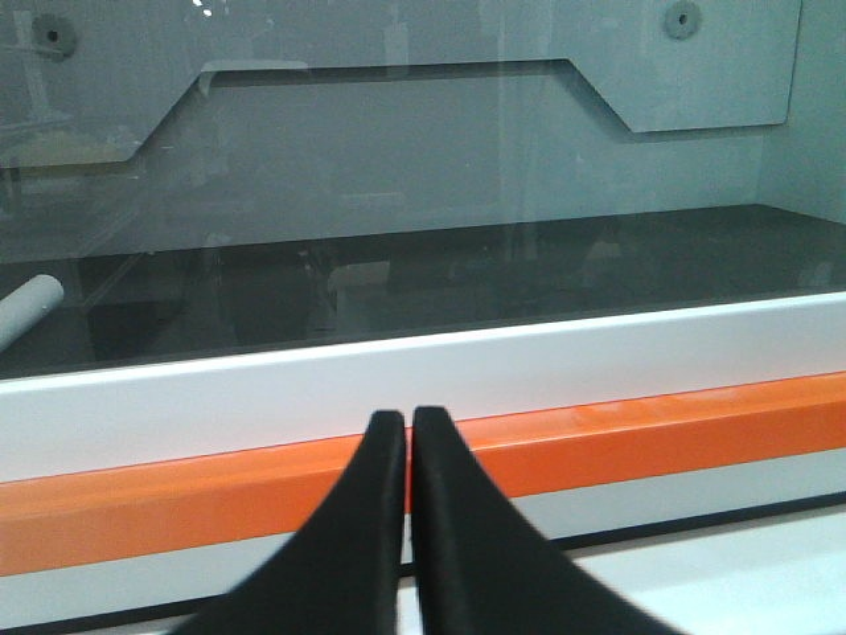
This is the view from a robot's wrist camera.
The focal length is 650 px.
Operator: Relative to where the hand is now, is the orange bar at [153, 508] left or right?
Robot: Left.
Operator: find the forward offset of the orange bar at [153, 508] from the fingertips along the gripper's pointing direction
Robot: 9 cm.
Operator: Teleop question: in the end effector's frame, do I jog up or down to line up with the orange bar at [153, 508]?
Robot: Down.
